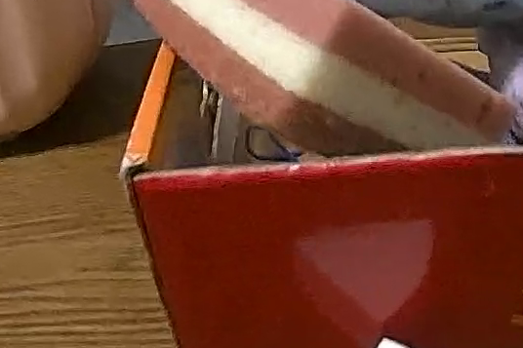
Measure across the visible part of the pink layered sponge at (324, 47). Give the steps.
True span ≈ 3.2 cm
Edge pixels: (275, 134), (351, 1)
Span in the image = √((351 - 275)² + (134 - 1)²) = 153 px
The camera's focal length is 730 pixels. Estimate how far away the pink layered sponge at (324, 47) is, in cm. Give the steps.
Depth = focal length × true span / span in the image = 730 × 3.2 / 153 = 15.3 cm
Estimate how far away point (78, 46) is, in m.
0.309
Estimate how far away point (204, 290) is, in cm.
17.0
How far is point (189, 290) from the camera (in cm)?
17.0
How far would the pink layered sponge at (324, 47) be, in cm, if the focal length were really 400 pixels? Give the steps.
Depth = focal length × true span / span in the image = 400 × 3.2 / 153 = 8.4 cm
